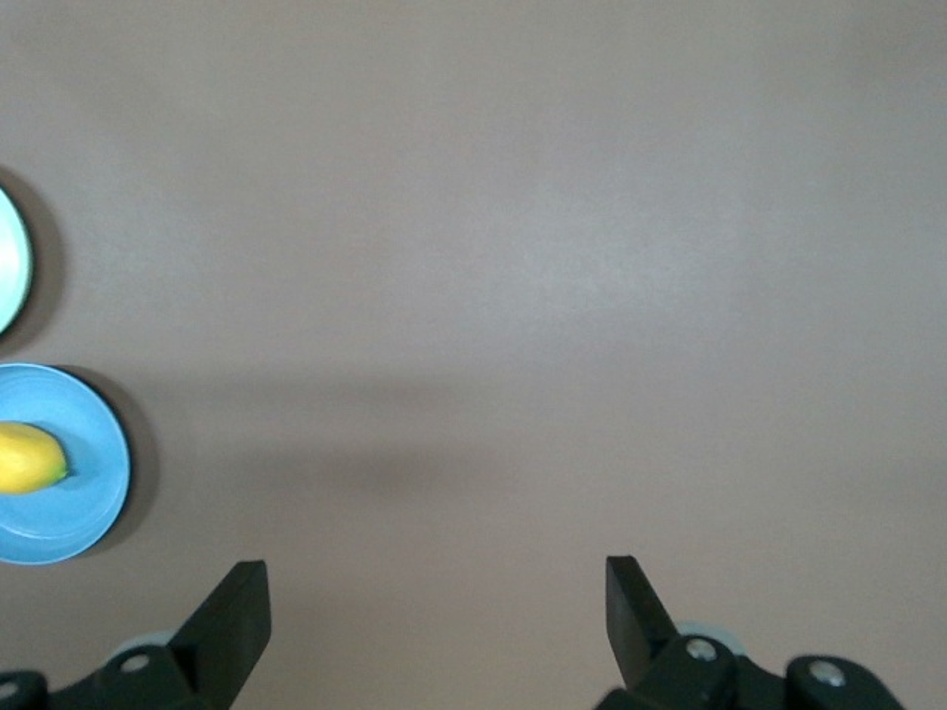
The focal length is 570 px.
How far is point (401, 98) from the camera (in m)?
0.54
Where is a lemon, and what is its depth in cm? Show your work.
Location: (28, 457)
Endpoints: (34, 426), (34, 491)
Span in pixels = 491 − 426 = 65 px
Real span ≈ 6.2 cm
Distance = focal length × real span ÷ span in pixels = 570 × 6.2 ÷ 65 = 54.4 cm
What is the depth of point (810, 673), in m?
0.10
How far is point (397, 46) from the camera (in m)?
0.53
